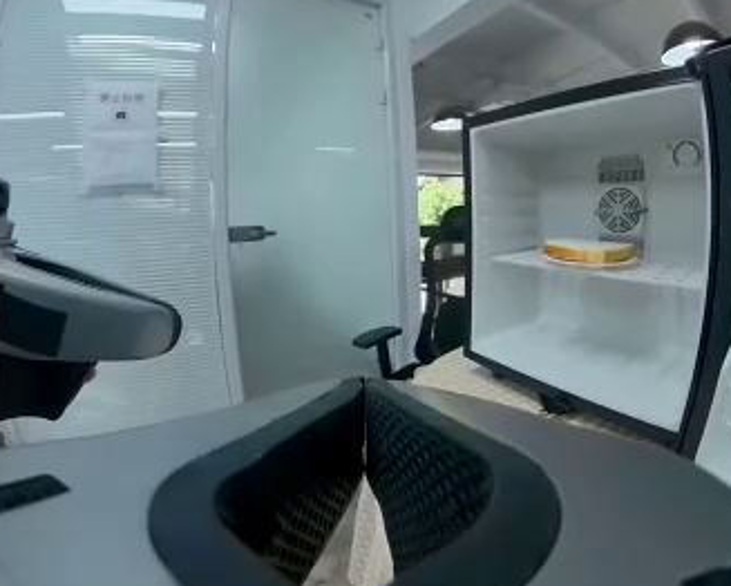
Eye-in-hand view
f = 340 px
measured depth of the sheet @ (119, 139): 113.3 cm.
distance from the spot at pixel (564, 41) to the sheet @ (119, 139): 483.8 cm.
camera depth of the spot at pixel (564, 41): 314.7 cm.
